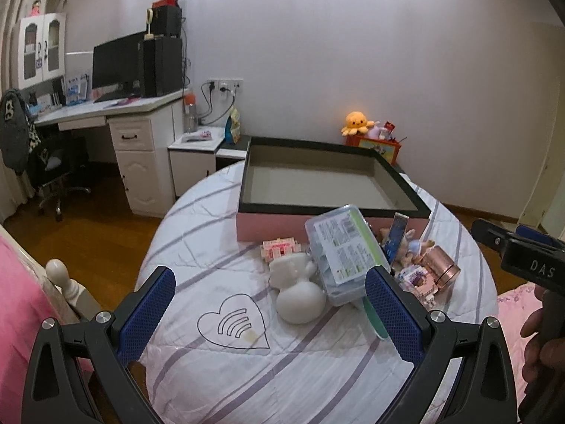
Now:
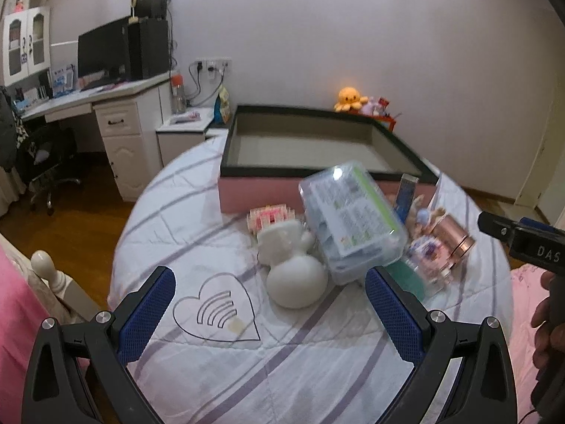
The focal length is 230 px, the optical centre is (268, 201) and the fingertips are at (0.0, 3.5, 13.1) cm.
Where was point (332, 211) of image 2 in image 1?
[331, 247]
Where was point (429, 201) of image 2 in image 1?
[421, 232]
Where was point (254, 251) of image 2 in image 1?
[266, 276]
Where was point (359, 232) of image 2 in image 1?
[352, 266]
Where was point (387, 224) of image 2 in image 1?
[375, 260]
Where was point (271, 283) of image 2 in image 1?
[279, 303]
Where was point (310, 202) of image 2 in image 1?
[314, 238]
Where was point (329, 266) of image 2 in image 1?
[326, 291]
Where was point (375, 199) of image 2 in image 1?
[366, 239]
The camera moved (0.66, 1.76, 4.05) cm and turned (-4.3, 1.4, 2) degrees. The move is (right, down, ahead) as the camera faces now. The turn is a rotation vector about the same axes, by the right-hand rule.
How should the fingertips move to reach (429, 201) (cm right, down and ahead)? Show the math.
In image 1: (421, 232)
Lens distortion: too large to triangulate
Depth by eye: about 26.3 cm
Right of the camera: about 22.5 cm
Down from the camera: about -0.1 cm
Offset = (right, down, depth) - fingertips = (22.5, -0.1, 26.3) - (0.0, 3.5, 13.1) = (22.5, -3.6, 13.2) cm
Would closing now pinch that exact spot? no
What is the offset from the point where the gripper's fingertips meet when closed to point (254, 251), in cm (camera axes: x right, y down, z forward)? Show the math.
In image 1: (266, 276)
Lens distortion: small
Corrected for the turn = (266, 276) rotated by (4.3, -1.4, -2) degrees = (263, 257)
Disparity in x = 263 - 254 = 9 px, too small to triangulate
Depth by eye: about 21.1 cm
Right of the camera = (x - centre x) * depth / focal length = (254 - 268) * 21.1 / 230 = -1.3 cm
Down from the camera = (y - centre y) * depth / focal length = (251 - 201) * 21.1 / 230 = 4.6 cm
Offset = (right, down, depth) - fingertips = (-1.3, 4.6, 21.1) - (0.0, 3.5, 13.1) = (-1.3, 1.1, 8.0) cm
Would closing now pinch that exact spot? no
